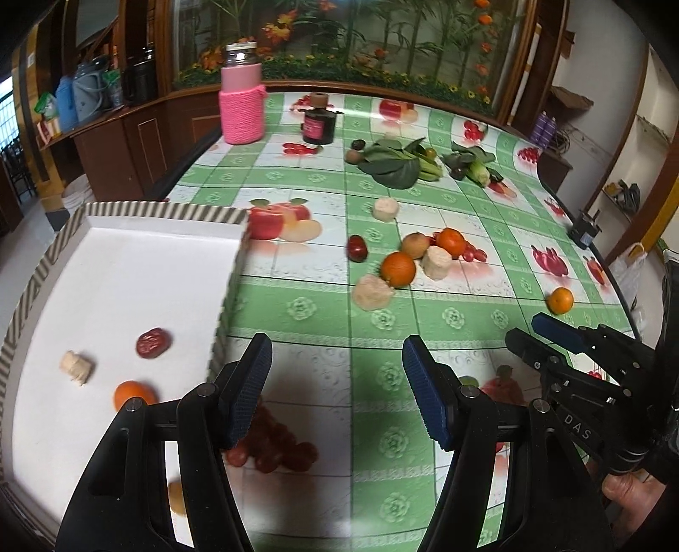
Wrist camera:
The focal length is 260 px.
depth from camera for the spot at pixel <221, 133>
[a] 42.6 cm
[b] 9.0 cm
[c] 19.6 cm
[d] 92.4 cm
a

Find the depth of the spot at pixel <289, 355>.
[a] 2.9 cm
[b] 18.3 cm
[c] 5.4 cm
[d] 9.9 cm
b

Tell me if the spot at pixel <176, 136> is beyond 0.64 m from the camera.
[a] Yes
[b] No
a

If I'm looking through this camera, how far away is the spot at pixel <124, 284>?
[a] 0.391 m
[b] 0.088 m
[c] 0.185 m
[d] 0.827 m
c

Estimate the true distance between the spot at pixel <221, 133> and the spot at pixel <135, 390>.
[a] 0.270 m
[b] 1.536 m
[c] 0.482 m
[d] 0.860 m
c

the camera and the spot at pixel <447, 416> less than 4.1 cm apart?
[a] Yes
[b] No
b

